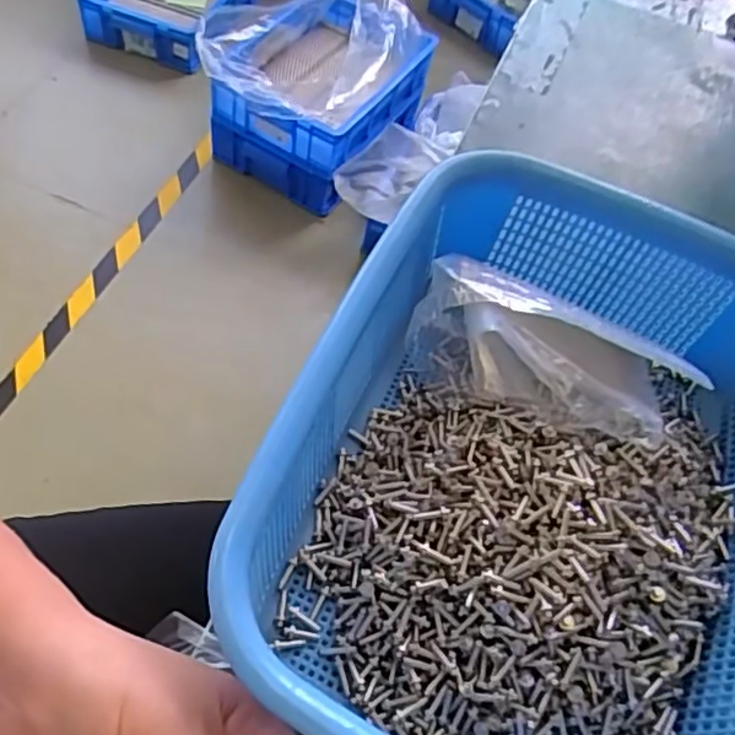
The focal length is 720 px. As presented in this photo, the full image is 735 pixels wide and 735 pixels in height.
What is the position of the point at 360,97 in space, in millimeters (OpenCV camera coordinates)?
(-23, -496, 1341)

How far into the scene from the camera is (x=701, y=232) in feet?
1.196

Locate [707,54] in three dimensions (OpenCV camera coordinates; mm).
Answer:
(262, -244, 599)

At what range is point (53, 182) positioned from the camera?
143.9 cm

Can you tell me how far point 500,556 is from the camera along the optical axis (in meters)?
0.287

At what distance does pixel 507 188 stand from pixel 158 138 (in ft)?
4.356

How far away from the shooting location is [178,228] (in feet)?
4.737

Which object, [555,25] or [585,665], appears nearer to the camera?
[585,665]

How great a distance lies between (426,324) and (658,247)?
0.125 metres

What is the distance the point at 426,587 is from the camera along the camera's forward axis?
286mm

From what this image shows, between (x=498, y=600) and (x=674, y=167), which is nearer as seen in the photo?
(x=498, y=600)

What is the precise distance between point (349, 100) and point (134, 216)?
1.551 feet

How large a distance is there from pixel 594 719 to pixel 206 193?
1396mm

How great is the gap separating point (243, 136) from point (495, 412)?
122.5 cm

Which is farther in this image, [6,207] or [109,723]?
[6,207]

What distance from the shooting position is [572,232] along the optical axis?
0.386 m

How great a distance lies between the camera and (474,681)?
27.5cm

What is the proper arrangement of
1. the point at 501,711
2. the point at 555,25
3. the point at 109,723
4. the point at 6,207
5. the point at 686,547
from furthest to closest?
1. the point at 6,207
2. the point at 555,25
3. the point at 686,547
4. the point at 501,711
5. the point at 109,723

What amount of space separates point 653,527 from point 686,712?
0.072m

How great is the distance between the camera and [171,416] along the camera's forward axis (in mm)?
1203

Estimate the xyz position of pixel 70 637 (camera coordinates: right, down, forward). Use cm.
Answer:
(-10.3, 9.3, 23.5)

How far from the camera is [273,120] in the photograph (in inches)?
52.83

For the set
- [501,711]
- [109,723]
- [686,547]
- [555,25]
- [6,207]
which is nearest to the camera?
[109,723]
